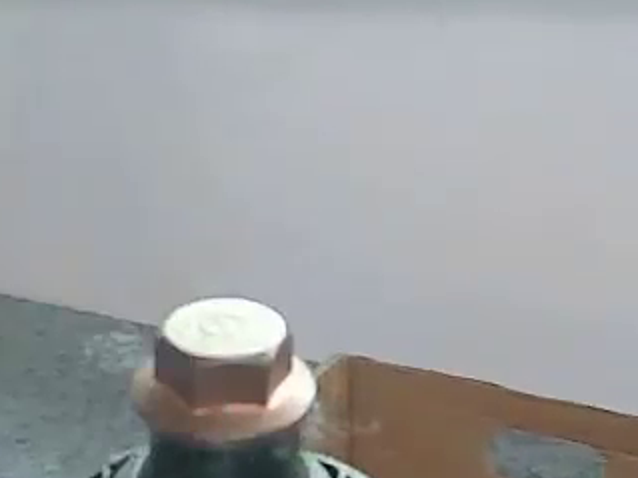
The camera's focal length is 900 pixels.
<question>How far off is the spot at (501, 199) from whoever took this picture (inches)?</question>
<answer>19 inches.</answer>
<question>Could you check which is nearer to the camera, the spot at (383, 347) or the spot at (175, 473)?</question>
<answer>The spot at (175, 473).</answer>
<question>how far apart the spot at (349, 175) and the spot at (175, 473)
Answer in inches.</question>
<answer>16 inches.</answer>
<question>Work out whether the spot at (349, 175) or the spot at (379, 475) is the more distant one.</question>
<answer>The spot at (349, 175).</answer>
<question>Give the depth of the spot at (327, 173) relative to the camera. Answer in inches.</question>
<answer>20 inches.</answer>
